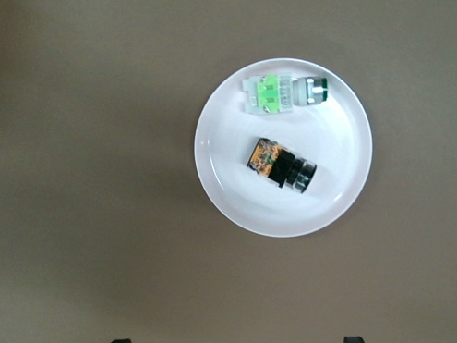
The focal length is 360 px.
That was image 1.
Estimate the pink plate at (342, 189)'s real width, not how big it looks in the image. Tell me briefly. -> Width-wise, the pink plate at (342, 189) comes in at 7.3 inches.
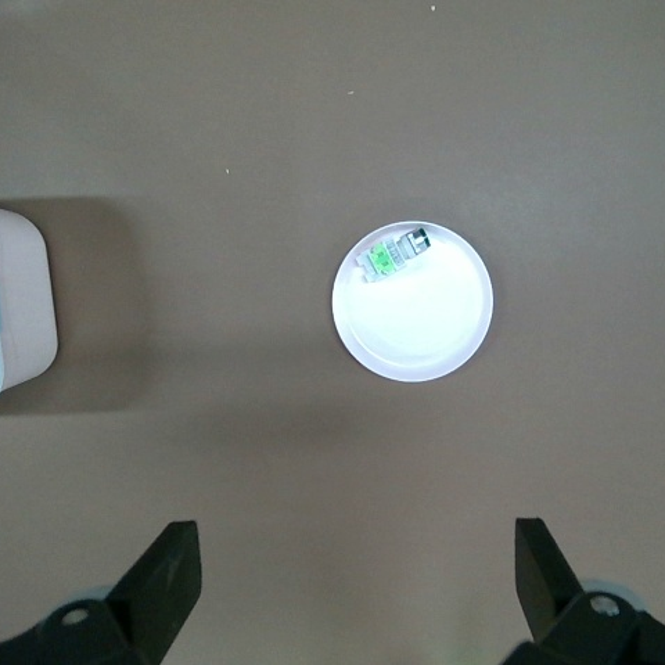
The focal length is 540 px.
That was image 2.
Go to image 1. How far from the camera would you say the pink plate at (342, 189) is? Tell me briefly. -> From the lens, the pink plate at (342, 189) is about 15.3 inches away.
